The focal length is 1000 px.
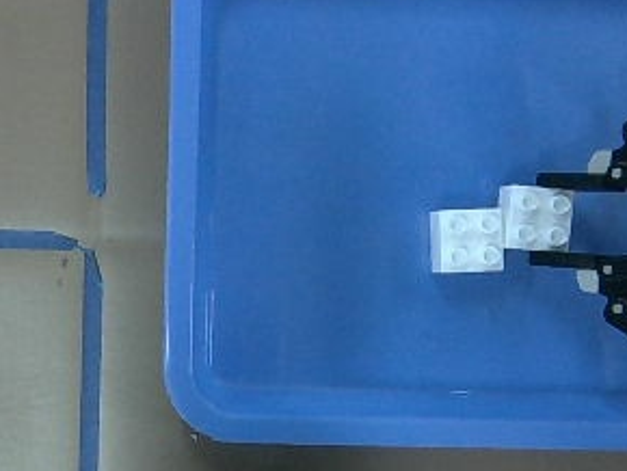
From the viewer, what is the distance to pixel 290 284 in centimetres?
52.7

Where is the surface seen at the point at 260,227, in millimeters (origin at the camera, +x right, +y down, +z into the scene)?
(-28, -4, 525)

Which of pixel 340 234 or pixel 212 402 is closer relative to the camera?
pixel 212 402

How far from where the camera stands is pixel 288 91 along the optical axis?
0.529 meters

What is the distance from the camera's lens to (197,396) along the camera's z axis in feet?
1.602

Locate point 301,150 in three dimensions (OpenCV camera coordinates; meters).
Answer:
(-0.007, -0.044, 0.529)

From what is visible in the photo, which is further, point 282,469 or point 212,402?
point 282,469

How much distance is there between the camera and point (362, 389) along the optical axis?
530mm

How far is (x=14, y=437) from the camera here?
504mm

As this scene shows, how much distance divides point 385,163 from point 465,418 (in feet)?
0.451

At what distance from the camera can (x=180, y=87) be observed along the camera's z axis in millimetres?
490

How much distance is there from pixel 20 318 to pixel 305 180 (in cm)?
16.5

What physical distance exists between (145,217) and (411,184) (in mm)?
140

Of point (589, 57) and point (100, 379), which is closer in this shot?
point (100, 379)

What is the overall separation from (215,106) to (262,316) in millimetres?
112

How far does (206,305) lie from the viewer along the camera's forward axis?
0.517 m

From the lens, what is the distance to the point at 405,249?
0.536 meters

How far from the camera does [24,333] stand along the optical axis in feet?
1.659

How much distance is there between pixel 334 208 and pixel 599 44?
0.165 metres

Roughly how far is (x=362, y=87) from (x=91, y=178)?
0.488 feet

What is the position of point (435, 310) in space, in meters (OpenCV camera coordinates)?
(0.064, 0.040, 0.538)
